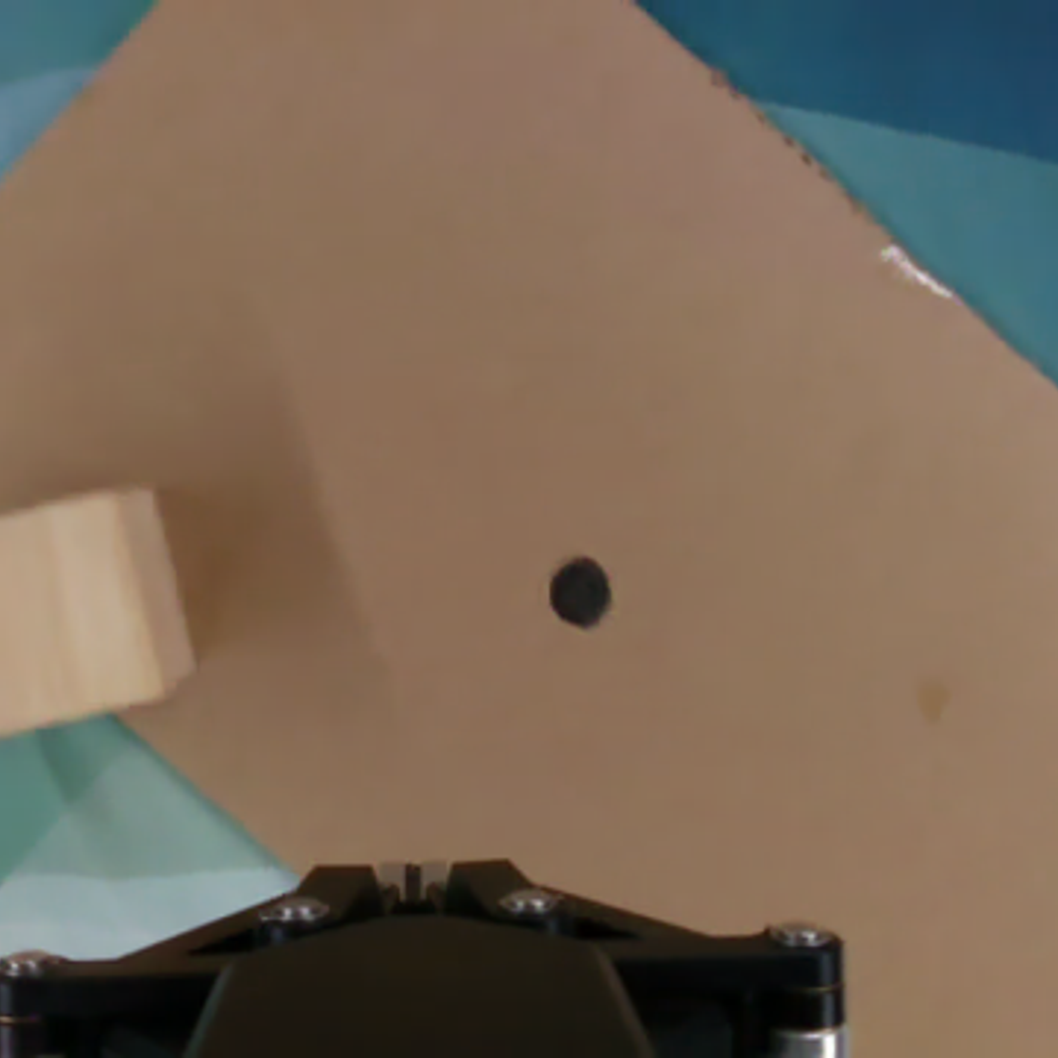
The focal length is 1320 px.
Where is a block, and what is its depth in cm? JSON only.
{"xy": [48, 577], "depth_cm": 36.9}
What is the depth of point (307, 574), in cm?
43.0
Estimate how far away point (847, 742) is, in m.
0.438
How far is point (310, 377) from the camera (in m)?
0.427
